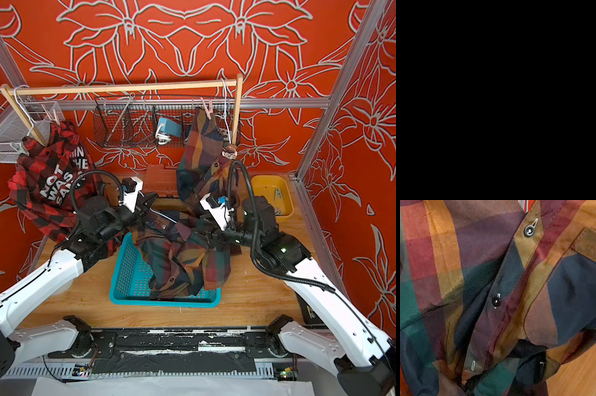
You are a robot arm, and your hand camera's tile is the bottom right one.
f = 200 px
(1) Need depth of point (436,319) from the camera.
Solution: 32.0 centimetres
(2) What depth would a depth sensor at the camera report for point (539,294)?
Solution: 23.6 centimetres
(3) Quick check: how far is point (436,319) from point (553,335)?
Solution: 18.1 centimetres
(4) Using depth, how far is point (401,269) from point (513,262)?
Solution: 15.0 centimetres
(5) What's the spatial distance between point (539,294) and point (488,353)?
Solution: 9.9 centimetres
(6) I want to know how far point (401,269) is from the camera.
Solution: 26.1 centimetres
(7) the depth at point (505,232)?
Solution: 25.4 centimetres
(8) i need the depth for point (488,353)
Solution: 27.2 centimetres
